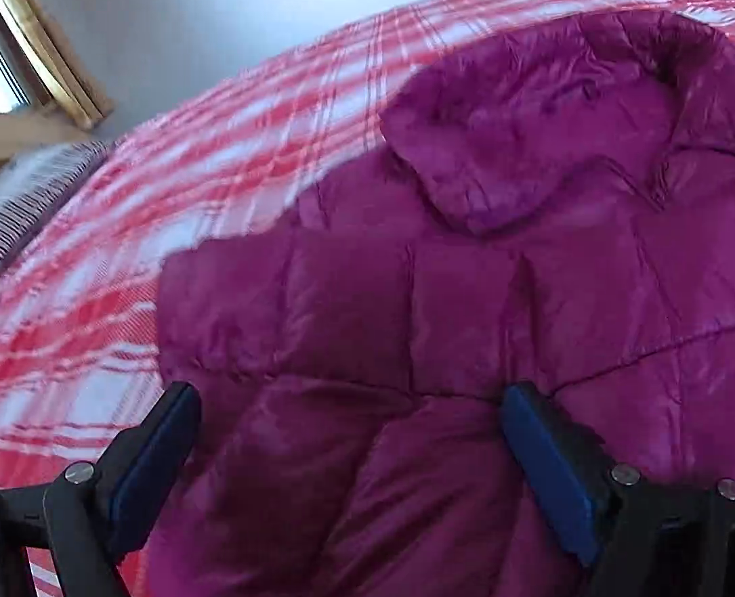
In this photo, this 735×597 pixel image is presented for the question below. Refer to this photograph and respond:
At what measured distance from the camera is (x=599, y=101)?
0.709 feet

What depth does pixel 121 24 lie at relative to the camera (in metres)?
1.58

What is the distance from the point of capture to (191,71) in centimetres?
182.0

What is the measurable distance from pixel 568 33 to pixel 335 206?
20.1 centimetres

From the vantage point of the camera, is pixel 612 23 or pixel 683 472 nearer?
pixel 683 472

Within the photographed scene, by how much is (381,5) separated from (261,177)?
1825 mm

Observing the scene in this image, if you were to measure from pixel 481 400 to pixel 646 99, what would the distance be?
0.734 feet

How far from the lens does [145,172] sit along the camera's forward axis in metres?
0.61

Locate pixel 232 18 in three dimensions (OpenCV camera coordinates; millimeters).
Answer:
(-670, -1393, 1654)

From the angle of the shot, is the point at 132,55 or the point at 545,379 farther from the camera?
the point at 132,55

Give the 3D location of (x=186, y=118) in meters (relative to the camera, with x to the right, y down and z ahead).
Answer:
(-0.423, -0.417, 0.842)

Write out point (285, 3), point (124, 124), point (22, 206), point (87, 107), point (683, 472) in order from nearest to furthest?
point (683, 472) < point (22, 206) < point (87, 107) < point (285, 3) < point (124, 124)

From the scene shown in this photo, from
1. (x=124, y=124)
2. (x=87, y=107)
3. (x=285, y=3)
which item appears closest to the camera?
(x=87, y=107)

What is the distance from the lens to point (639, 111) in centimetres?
19.6

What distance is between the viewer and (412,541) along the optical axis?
0.329 feet

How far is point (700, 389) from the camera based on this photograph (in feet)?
0.31

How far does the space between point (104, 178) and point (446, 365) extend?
95.9 cm

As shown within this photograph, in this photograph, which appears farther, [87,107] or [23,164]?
[87,107]

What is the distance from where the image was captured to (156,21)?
160.9 centimetres

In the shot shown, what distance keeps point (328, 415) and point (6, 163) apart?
1.56 m

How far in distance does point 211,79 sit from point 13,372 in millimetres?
2023

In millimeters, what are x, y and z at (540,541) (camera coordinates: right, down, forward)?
(44, 62, 86)

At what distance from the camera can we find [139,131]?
3.667ft
